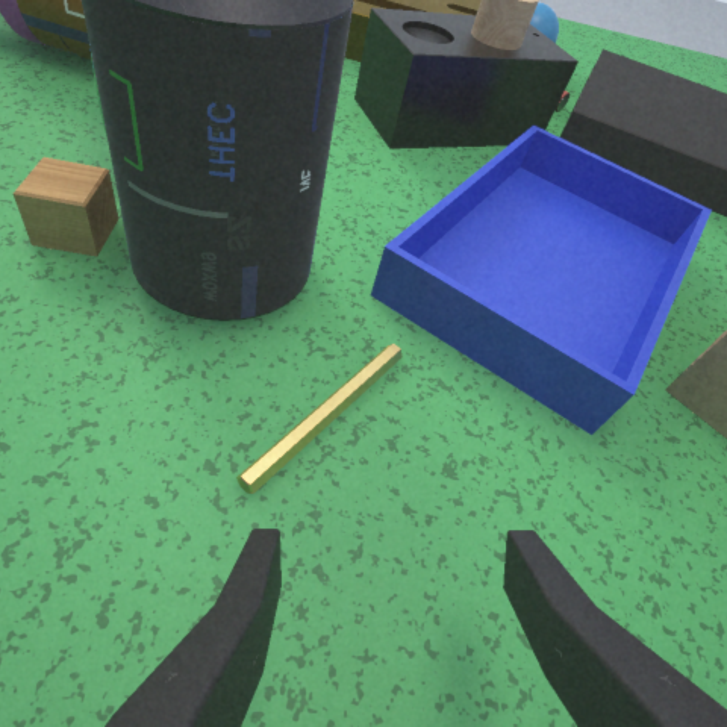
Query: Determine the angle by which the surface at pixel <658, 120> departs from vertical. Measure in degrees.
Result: 90
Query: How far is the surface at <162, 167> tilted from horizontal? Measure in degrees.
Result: 90
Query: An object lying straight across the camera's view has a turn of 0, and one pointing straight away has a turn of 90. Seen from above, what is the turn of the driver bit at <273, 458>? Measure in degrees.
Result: 51
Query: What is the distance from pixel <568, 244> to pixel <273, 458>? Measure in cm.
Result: 20
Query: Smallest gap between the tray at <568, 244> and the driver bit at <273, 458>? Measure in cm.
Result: 2
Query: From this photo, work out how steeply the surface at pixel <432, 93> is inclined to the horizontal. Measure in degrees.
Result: 90
